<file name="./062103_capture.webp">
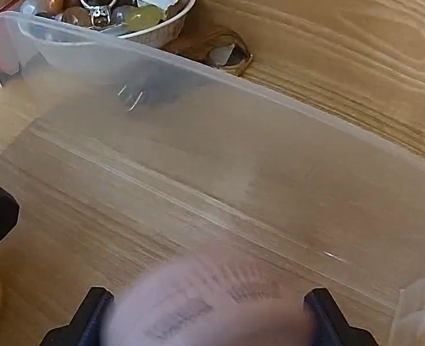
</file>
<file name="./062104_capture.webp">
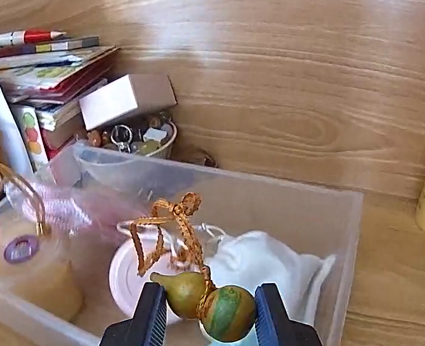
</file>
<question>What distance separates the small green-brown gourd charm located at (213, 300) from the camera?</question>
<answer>Approx. 107 mm.</answer>
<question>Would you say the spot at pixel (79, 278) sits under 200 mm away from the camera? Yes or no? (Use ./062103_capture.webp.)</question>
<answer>Yes.</answer>
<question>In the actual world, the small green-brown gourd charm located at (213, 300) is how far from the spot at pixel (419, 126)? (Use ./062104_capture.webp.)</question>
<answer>Approx. 290 mm.</answer>
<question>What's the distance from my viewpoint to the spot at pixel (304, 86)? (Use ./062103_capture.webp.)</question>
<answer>Approx. 241 mm.</answer>
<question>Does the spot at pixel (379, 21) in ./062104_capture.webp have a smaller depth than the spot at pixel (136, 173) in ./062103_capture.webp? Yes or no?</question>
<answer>No.</answer>
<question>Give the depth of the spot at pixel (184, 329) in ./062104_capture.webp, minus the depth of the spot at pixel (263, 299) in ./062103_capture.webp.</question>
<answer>155 mm.</answer>
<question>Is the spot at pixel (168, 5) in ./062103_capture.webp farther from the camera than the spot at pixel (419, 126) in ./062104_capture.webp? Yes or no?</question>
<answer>No.</answer>
